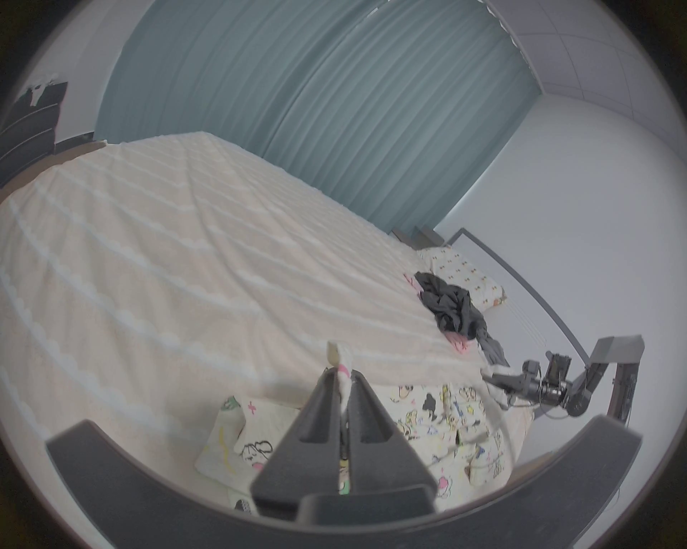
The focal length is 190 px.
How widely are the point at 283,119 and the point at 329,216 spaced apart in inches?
34.68

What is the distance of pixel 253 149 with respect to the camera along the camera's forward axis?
42.22 inches

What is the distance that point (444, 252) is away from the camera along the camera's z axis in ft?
4.504

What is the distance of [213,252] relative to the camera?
0.246 metres

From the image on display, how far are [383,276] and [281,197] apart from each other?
1.475 feet

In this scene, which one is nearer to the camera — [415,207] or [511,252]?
[511,252]

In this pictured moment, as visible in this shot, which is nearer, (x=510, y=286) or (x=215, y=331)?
(x=215, y=331)

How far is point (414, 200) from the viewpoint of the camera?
1.576 metres

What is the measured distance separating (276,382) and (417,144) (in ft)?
5.572

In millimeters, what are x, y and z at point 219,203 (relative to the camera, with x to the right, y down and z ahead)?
(-278, -161, 355)

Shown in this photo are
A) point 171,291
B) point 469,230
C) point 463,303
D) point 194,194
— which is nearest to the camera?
point 171,291

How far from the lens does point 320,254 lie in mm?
470

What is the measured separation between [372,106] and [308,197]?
0.925 m

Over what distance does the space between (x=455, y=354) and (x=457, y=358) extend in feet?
0.064

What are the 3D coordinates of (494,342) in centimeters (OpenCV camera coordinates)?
(80.2, 36.0, 77.4)

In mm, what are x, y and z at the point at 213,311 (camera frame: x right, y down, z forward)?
(-154, 44, 191)

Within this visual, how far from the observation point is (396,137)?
1.173 m

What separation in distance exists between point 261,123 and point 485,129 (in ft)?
6.221

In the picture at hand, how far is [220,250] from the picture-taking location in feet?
0.871

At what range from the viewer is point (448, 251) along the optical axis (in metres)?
1.393

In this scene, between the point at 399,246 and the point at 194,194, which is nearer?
the point at 194,194

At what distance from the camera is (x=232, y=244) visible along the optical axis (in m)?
0.295

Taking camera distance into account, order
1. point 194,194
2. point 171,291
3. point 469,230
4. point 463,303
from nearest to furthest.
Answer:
point 171,291, point 194,194, point 463,303, point 469,230
